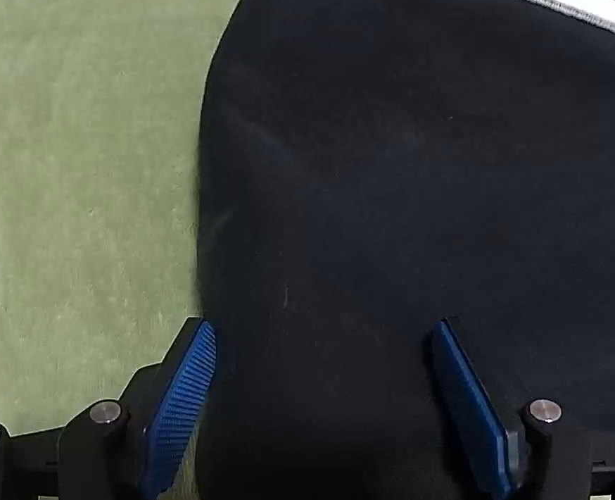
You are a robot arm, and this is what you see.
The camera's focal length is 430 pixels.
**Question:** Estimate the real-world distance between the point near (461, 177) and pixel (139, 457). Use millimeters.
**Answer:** 144

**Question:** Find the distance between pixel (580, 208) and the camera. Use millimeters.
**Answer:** 157

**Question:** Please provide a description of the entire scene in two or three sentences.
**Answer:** A large piece of dark fabric lies on a light green surface, covering most of the right side of the view. Two black gripper fingers with blue inner pads extend into the frame from the bottom. A small part of something white is visible in the upper right corner.

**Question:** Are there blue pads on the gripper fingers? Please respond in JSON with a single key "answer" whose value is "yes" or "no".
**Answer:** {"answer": "yes"}

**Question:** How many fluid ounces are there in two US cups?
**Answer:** 16 fluid ounces

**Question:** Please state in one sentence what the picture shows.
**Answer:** The picture shows a two-fingered gripper positioned over dark fabric on a light green surface.

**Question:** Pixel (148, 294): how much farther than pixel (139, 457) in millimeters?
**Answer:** 85

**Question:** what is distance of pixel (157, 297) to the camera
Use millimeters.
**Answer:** 153

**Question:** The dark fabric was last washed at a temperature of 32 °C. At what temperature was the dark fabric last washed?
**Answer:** 32 °C

